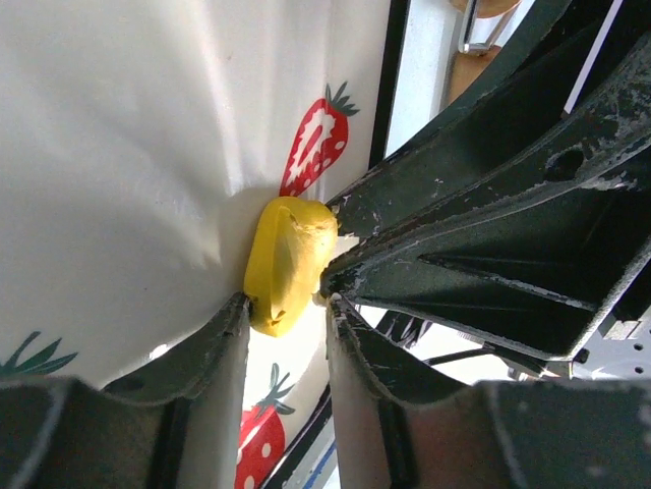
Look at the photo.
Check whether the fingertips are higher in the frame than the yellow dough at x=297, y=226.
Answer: No.
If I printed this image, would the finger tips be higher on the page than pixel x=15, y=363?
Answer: Yes.
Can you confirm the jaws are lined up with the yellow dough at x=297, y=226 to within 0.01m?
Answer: No.
